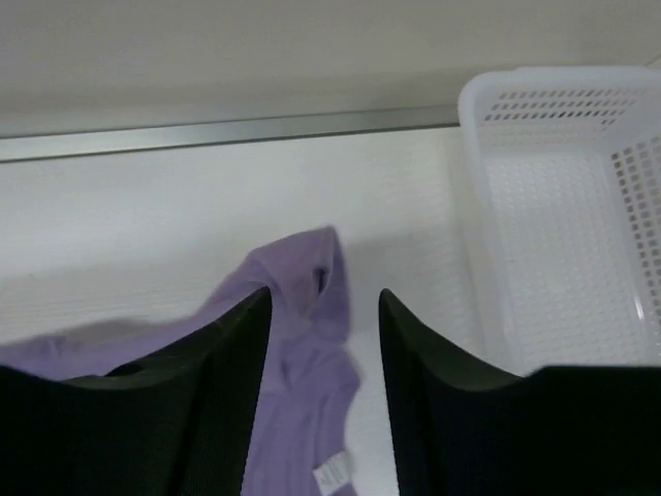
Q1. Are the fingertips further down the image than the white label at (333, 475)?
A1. No.

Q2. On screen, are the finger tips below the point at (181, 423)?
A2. No.

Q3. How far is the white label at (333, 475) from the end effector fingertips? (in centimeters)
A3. About 27.6 centimeters from the white label at (333, 475).

